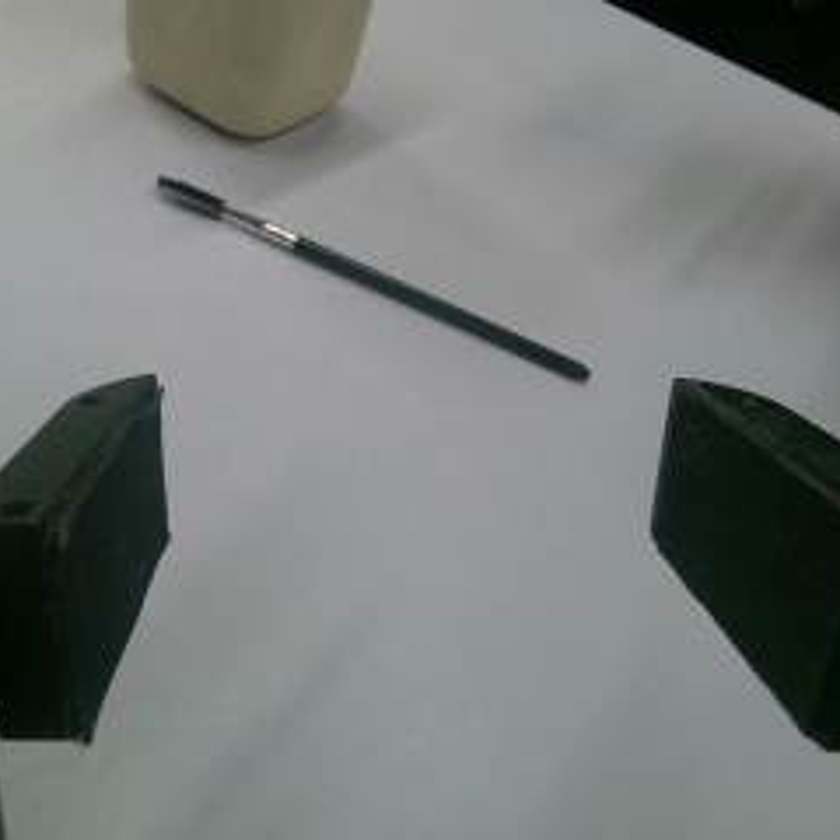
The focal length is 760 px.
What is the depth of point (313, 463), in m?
0.221
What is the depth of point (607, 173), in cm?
37.3
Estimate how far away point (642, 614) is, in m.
0.215
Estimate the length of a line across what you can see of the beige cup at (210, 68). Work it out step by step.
Physical size ≈ 9.1 cm
Endpoints: (134, 68), (351, 68)
Size in the image = 351 - 134 = 217 px
